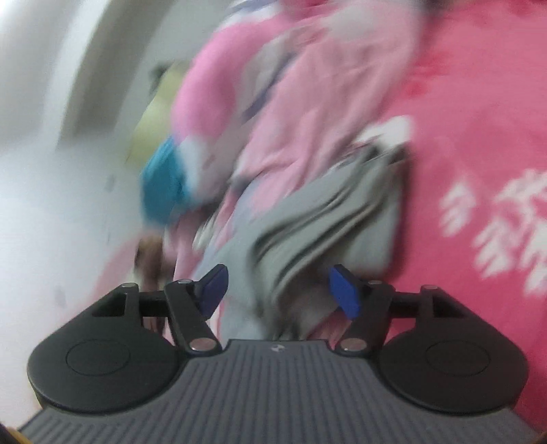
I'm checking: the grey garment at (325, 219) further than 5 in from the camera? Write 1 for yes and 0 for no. 1
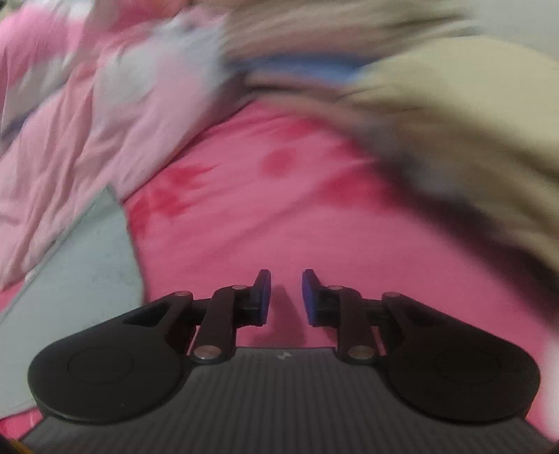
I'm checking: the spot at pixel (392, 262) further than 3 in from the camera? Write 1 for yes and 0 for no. 1
